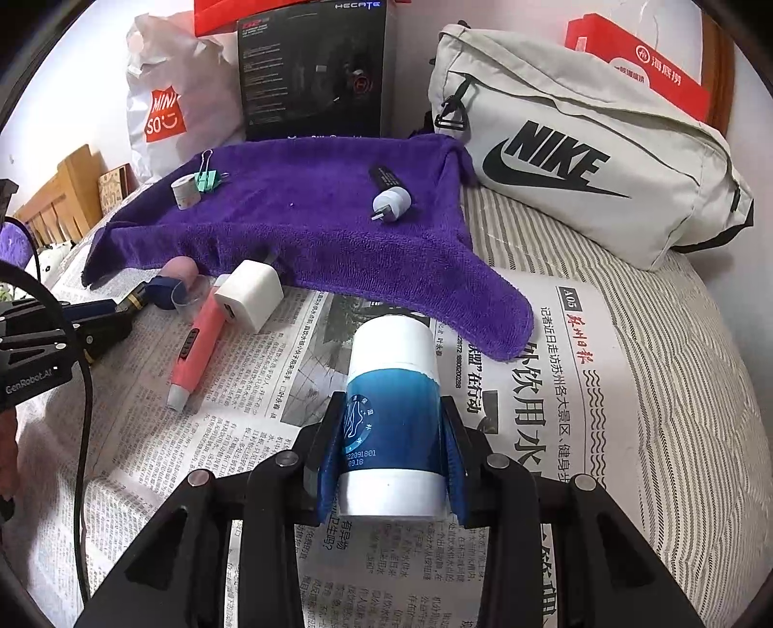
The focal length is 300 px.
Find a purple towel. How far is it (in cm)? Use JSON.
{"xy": [296, 201], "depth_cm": 23.8}
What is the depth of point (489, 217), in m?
0.244
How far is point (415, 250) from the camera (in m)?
0.141
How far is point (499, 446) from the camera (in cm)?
11.4
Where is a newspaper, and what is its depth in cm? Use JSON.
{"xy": [543, 408], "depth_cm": 12.4}
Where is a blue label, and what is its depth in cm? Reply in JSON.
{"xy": [393, 406], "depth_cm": 9.1}
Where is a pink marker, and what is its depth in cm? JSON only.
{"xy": [197, 349], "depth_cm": 12.4}
